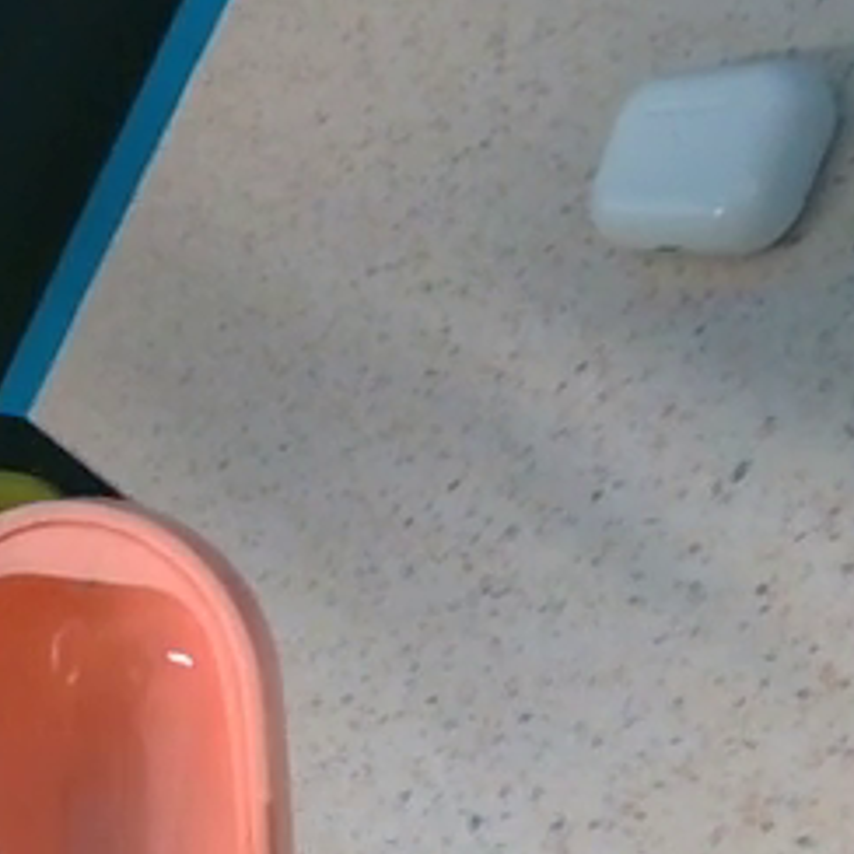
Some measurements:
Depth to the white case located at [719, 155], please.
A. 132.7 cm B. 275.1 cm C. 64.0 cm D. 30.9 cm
D
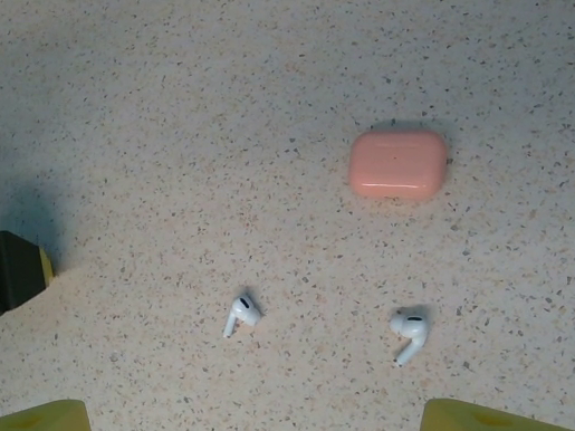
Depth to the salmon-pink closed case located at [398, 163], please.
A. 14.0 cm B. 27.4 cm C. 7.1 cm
B
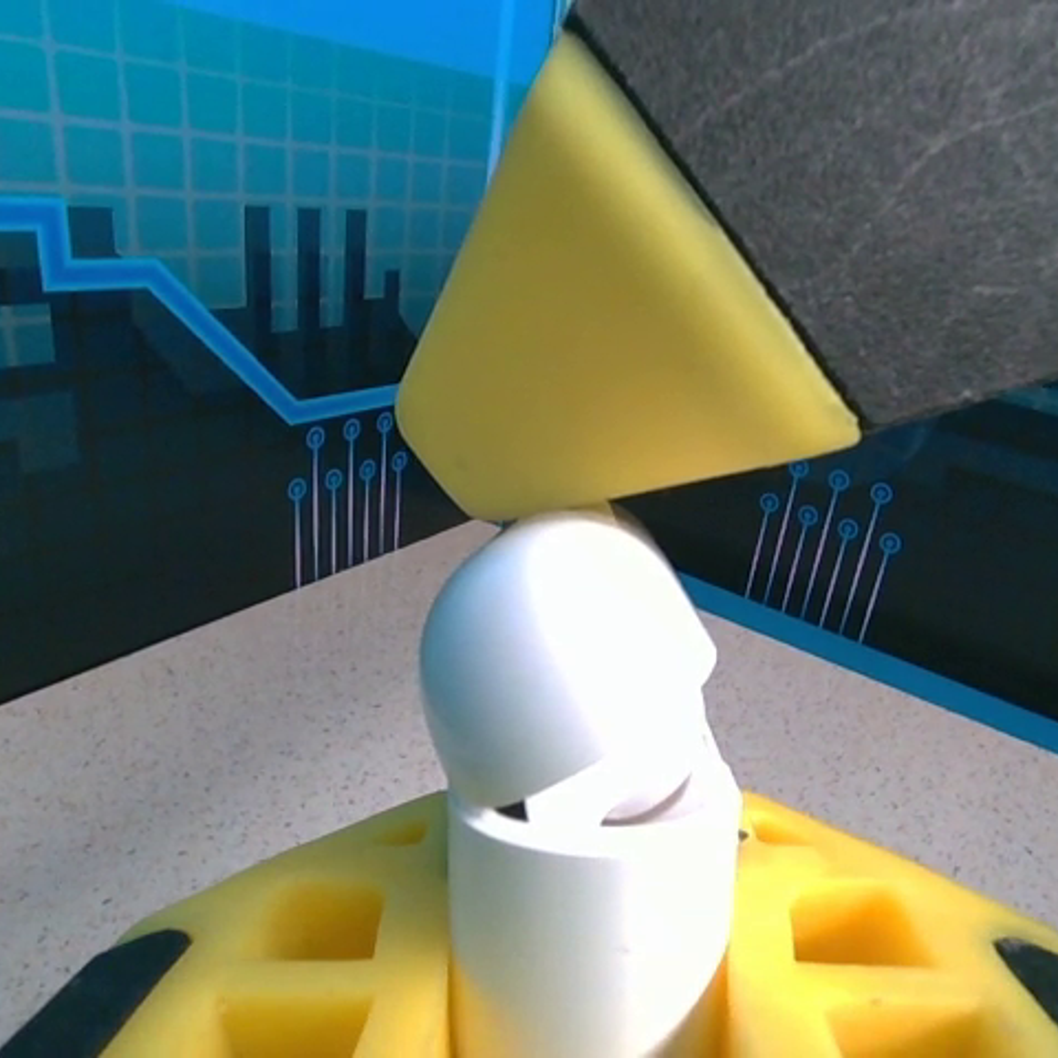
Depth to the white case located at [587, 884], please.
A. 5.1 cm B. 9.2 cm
A
